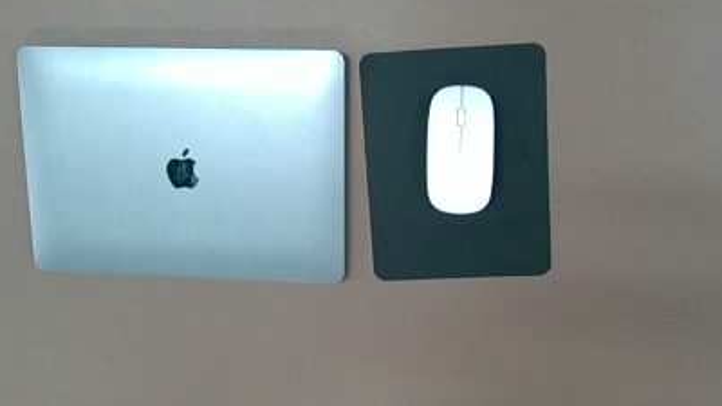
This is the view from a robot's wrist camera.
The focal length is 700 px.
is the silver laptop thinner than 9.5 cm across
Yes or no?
No.

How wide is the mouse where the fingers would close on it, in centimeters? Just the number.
6

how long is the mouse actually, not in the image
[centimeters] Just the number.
11

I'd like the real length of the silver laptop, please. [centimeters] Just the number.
30

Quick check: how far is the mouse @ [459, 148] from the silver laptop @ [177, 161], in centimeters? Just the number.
26

